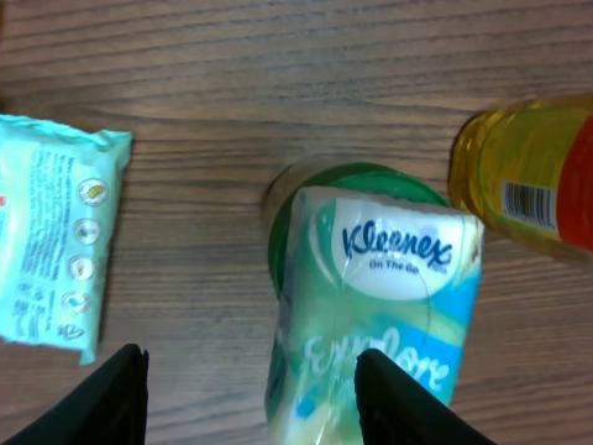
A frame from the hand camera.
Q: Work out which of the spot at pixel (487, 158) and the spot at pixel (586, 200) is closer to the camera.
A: Pretty sure it's the spot at pixel (586, 200).
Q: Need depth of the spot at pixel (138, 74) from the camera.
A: Its depth is about 0.190 m.
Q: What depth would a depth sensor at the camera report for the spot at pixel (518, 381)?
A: 0.254 m, roughly.
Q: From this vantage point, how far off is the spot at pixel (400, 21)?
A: Roughly 0.201 m from the viewpoint.
